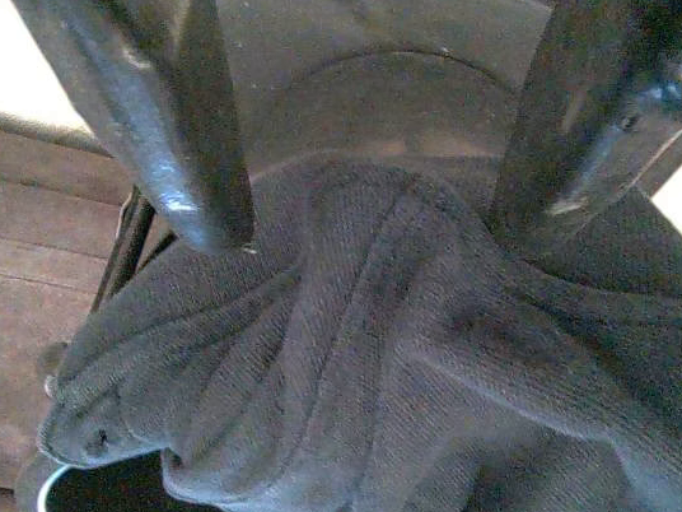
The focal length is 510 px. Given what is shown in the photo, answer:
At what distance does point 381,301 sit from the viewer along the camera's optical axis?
101 mm

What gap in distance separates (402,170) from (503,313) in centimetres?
3.4

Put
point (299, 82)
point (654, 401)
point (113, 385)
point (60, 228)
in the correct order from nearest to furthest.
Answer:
point (654, 401), point (113, 385), point (299, 82), point (60, 228)

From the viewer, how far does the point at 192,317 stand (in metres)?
0.128

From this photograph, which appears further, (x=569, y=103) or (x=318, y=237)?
(x=318, y=237)

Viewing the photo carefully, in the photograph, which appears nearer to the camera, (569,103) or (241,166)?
(569,103)

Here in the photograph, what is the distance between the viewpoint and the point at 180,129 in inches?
2.55

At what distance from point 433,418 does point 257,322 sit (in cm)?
4.6

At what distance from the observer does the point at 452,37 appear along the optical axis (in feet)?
1.019

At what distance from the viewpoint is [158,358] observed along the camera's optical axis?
0.130 m

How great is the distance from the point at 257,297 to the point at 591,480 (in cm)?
8.3

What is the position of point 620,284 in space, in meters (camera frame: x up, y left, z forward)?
(-0.006, -0.060, 0.105)

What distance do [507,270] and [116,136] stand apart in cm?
7.1

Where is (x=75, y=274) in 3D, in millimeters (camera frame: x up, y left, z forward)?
(-20, 290, 565)

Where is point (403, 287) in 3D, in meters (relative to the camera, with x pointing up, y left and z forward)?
(-0.006, -0.013, 0.101)

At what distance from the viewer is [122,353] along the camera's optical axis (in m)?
0.133

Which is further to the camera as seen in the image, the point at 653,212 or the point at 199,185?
the point at 653,212

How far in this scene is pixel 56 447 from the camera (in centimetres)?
14.5

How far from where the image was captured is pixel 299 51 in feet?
1.054

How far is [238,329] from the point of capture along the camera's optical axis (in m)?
0.125

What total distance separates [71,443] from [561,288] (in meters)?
0.136

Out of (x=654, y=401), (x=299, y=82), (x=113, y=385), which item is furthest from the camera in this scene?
(x=299, y=82)

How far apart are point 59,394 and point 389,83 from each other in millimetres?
246
